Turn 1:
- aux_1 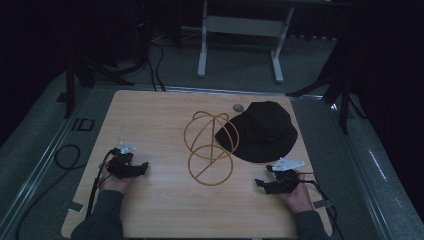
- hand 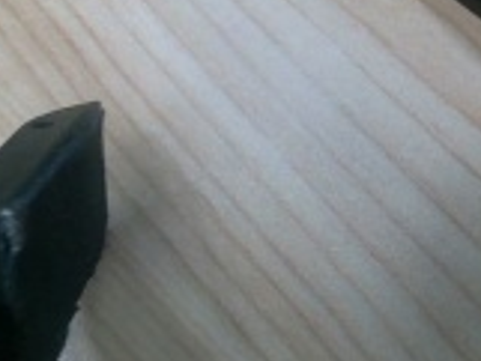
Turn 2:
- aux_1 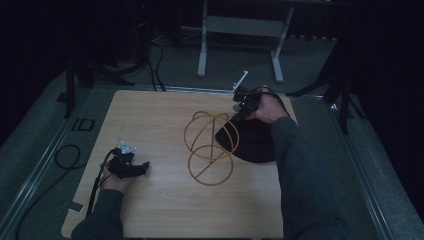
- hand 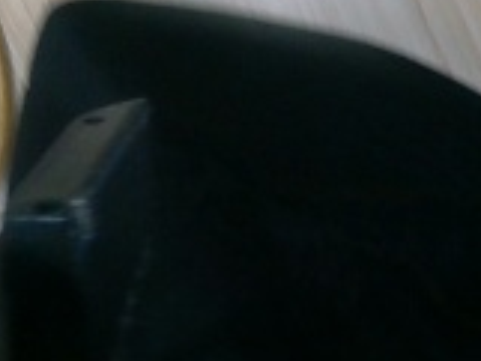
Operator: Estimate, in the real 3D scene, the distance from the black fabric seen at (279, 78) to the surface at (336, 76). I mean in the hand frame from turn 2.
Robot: Approx. 2.2 cm.
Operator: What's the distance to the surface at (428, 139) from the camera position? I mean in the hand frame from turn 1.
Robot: Approx. 11.4 cm.
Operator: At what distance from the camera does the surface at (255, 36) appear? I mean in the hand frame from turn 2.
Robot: Approx. 24.0 cm.
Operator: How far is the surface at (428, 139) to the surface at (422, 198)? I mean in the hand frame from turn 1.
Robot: Approx. 1.2 cm.
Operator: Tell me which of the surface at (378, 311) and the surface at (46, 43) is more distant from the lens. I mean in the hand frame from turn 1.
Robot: The surface at (46, 43).
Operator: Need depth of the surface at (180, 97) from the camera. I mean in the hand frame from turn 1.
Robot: Approx. 11.9 cm.
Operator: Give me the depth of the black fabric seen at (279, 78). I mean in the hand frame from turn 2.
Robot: Approx. 24.1 cm.
